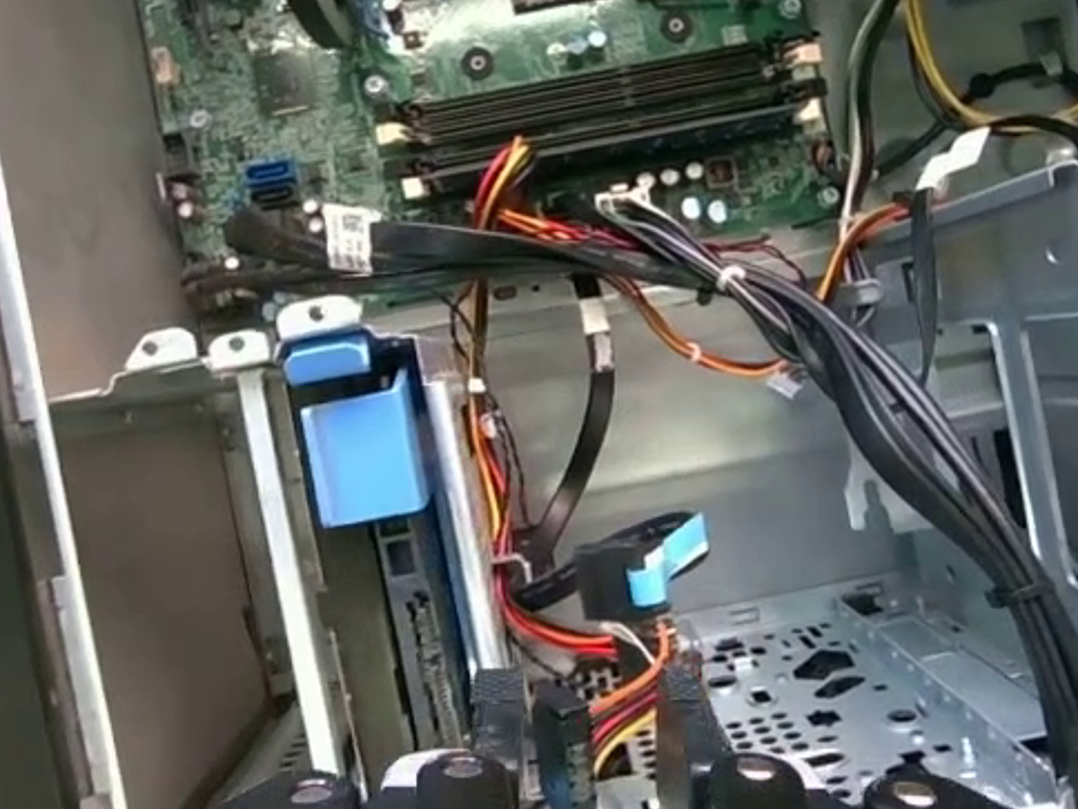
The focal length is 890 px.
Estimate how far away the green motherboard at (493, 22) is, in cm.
32.9
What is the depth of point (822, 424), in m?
0.345
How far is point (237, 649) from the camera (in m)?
0.308
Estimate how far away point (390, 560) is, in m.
0.192
